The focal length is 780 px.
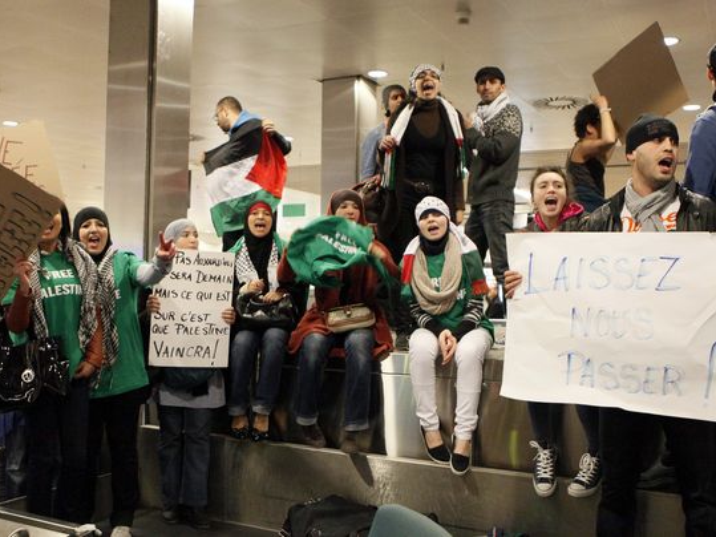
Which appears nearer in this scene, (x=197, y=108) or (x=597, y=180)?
(x=597, y=180)

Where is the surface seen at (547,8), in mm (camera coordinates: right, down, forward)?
(1790, -2448, 7344)

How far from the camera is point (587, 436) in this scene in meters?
3.57

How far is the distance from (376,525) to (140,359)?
2478mm

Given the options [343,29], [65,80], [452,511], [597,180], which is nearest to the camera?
[452,511]

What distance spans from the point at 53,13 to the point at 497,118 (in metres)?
4.59

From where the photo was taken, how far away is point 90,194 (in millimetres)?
21391

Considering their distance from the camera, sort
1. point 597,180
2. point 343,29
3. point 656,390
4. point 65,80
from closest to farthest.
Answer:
1. point 656,390
2. point 597,180
3. point 343,29
4. point 65,80

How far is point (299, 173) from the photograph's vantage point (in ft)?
56.6

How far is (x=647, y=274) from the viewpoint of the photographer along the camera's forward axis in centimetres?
296

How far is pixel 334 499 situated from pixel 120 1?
3.94 metres

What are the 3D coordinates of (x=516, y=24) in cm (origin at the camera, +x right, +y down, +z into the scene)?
(159, -245, 782)

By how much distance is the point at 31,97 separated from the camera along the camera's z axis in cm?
1078

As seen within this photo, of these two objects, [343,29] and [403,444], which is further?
[343,29]

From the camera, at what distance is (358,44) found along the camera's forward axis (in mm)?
8517

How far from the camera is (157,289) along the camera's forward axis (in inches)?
169

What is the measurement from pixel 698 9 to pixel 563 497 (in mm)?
5517

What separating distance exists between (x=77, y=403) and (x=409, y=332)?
211cm

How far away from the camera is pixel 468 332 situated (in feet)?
13.0

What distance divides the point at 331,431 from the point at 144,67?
300 cm

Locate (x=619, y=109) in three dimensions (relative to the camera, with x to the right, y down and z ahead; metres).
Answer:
(1.44, -0.87, 4.29)

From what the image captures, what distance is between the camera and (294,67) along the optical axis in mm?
9441
